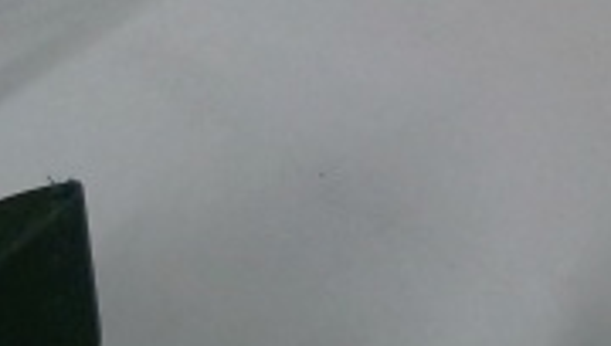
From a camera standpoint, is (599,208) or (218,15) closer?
(599,208)

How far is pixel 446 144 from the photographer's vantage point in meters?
0.163

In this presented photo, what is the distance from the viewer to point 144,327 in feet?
0.449

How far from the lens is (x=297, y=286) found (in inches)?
5.59

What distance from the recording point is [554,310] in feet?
0.457

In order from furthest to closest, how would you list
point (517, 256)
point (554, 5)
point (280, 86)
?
1. point (554, 5)
2. point (280, 86)
3. point (517, 256)

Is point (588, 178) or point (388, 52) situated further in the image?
point (388, 52)

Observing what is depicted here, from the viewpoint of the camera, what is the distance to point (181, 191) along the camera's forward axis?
0.154 metres

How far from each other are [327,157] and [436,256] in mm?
32

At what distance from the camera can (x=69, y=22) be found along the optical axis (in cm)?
18.3

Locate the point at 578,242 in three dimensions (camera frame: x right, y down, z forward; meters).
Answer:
(0.057, 0.015, 0.149)

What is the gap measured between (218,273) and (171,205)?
0.74 inches

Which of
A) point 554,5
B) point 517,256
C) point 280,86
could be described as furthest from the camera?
point 554,5

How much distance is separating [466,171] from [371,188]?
2.2 cm

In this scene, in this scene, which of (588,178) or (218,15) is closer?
(588,178)

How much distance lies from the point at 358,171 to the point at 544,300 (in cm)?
4.7

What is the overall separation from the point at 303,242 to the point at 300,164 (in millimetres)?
19

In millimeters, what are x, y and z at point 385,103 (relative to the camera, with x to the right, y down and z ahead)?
(19, -16, 170)

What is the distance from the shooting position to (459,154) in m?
0.162

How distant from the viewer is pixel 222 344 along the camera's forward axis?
0.442 ft

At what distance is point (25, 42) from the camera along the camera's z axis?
17.9 cm

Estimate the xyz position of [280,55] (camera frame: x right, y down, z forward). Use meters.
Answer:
(-0.006, -0.028, 0.178)

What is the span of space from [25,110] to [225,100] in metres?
0.043
